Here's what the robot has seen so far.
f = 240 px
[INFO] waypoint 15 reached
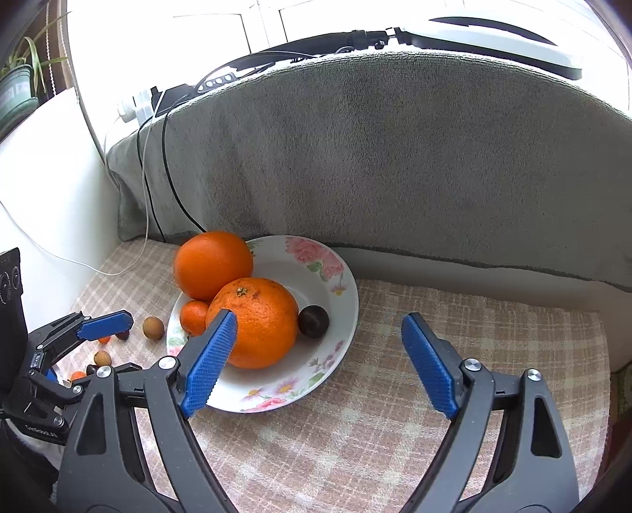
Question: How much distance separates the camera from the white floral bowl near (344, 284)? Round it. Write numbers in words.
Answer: nineteen centimetres

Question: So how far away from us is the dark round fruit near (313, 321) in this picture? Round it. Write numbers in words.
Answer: seventeen centimetres

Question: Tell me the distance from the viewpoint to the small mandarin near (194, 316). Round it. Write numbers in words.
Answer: eighteen centimetres

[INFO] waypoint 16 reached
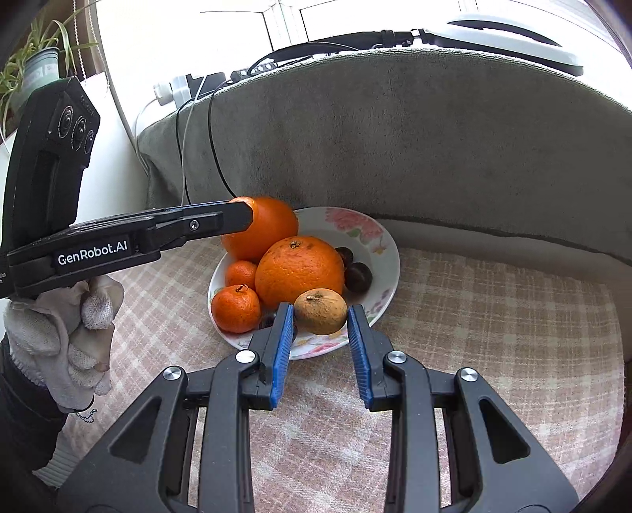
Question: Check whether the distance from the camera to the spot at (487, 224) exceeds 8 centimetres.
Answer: yes

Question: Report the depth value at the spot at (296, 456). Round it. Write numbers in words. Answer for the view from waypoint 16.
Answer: twelve centimetres

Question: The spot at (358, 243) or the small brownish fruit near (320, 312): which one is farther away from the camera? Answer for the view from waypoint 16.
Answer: the spot at (358, 243)

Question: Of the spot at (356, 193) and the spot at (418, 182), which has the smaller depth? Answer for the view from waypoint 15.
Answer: the spot at (418, 182)

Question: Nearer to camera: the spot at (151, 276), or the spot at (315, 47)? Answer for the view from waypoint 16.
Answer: the spot at (315, 47)

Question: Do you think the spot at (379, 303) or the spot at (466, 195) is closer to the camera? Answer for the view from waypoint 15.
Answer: the spot at (466, 195)

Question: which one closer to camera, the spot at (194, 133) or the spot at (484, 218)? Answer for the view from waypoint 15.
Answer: the spot at (484, 218)

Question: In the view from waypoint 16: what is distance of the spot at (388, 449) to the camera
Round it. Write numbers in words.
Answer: eleven centimetres

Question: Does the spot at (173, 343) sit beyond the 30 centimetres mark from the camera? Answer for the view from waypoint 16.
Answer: no

